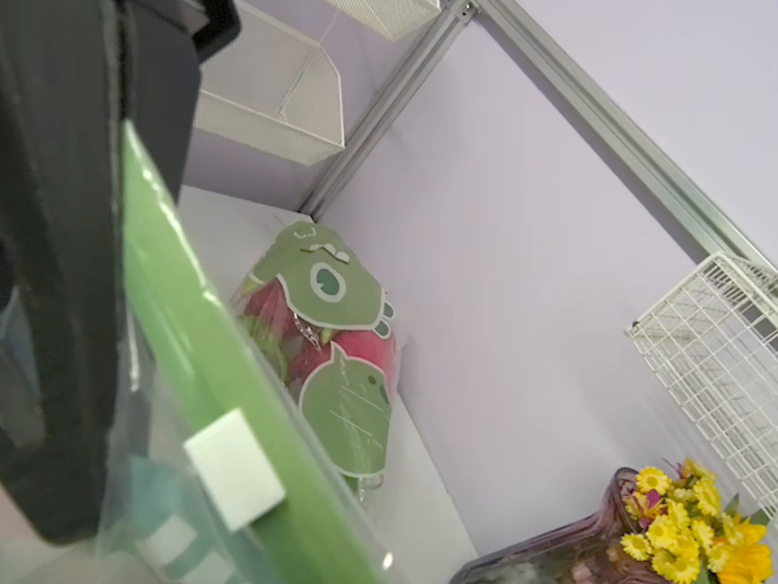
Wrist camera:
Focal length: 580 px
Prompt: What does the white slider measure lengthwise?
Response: The physical length of the white slider comes to roughly 1.3 cm.

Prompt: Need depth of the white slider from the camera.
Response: The white slider has a depth from the camera of 7.8 cm.

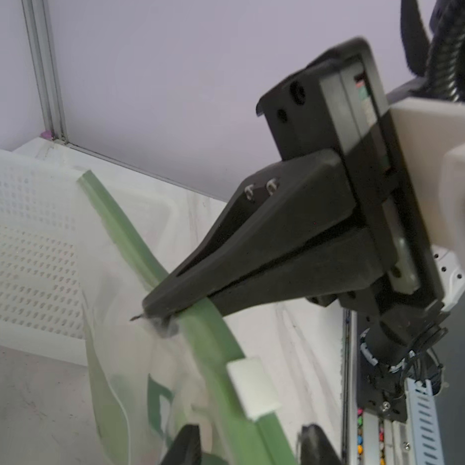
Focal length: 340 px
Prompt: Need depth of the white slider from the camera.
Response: The white slider has a depth from the camera of 8.4 cm.

